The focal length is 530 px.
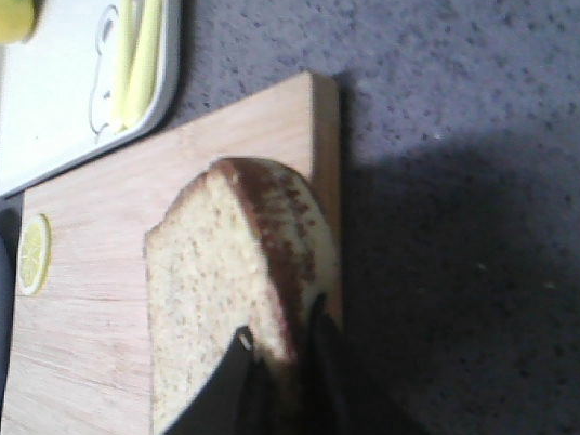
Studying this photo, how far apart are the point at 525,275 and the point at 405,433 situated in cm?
9.5

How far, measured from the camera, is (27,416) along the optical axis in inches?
14.20

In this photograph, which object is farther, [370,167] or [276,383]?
[370,167]

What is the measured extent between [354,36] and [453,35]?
4.4cm

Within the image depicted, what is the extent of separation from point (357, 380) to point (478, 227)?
92 millimetres

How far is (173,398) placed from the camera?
141mm

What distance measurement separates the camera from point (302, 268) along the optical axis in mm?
103

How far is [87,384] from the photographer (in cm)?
30.2

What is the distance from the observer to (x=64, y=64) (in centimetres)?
43.7

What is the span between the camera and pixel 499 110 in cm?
16.4

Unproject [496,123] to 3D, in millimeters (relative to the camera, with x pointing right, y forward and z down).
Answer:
(63, 164, -28)

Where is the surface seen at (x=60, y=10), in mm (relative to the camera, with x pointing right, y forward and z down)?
(-199, 460, -179)

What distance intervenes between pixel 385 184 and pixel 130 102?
0.638 ft

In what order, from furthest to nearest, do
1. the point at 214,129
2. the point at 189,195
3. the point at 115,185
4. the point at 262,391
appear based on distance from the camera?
1. the point at 115,185
2. the point at 214,129
3. the point at 189,195
4. the point at 262,391

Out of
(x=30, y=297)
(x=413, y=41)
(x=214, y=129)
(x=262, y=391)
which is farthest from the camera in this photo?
(x=30, y=297)

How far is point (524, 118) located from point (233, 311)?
105 mm

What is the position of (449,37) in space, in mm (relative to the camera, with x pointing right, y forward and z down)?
(53, 180, -60)

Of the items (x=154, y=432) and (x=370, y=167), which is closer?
(x=154, y=432)

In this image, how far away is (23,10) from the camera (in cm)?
49.3

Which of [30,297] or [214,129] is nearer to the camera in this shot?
[214,129]

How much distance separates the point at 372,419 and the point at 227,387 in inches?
0.92

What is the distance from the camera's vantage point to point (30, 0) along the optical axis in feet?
1.646

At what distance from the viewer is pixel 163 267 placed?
14.6 cm
